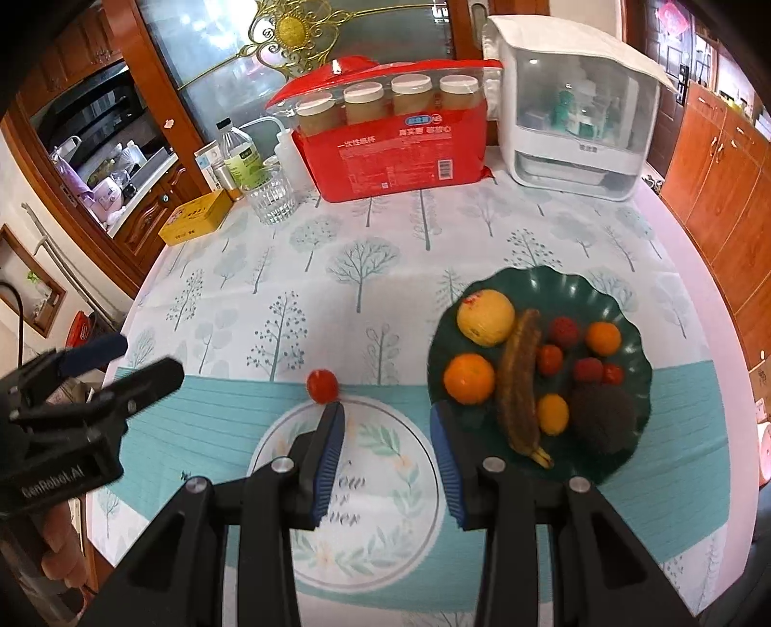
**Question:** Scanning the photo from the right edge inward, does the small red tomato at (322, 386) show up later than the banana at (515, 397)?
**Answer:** yes

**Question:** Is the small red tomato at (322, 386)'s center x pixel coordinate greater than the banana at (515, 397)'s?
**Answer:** no

